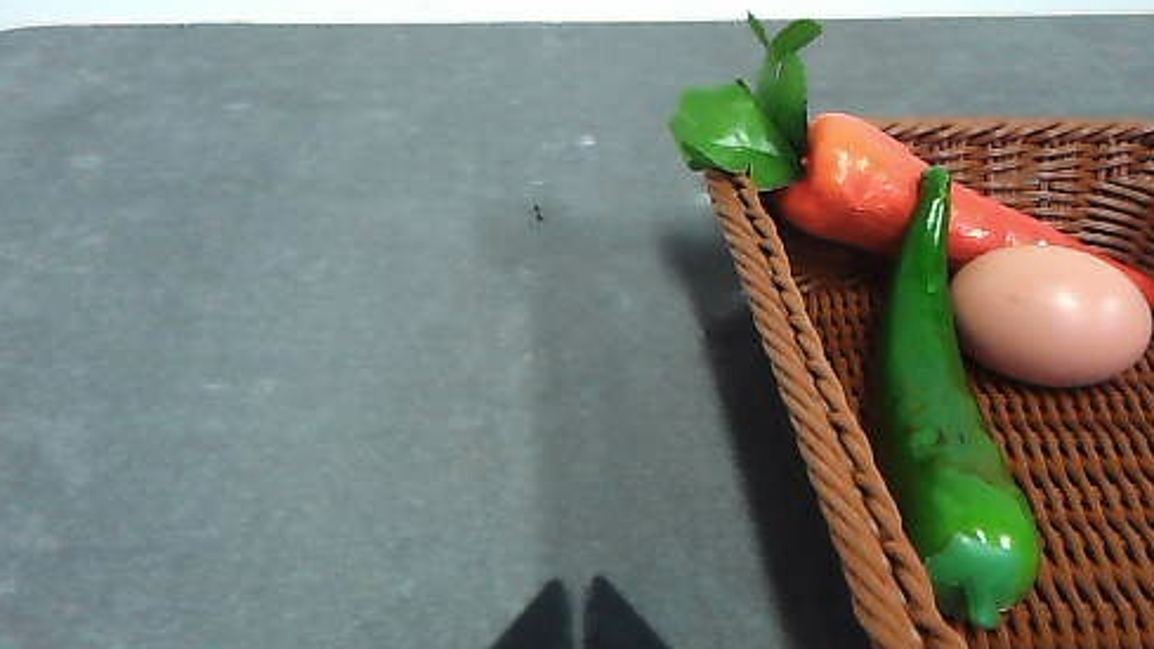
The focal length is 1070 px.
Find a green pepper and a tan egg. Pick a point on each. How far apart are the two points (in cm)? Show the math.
Green pepper: pixel (968, 515), depth ≈ 24.8 cm
Tan egg: pixel (1046, 315), depth ≈ 32.7 cm
Gap across the image ≈ 7.1 cm
Depth gap = 32.7 − 24.8 = 7.9 cm
Straight-line distance = √(gap across the image² + depth gap²) = √(7.1² + 7.9²) = 10.6 cm
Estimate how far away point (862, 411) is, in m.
0.336
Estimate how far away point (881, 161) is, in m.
0.360
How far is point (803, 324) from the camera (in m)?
0.282
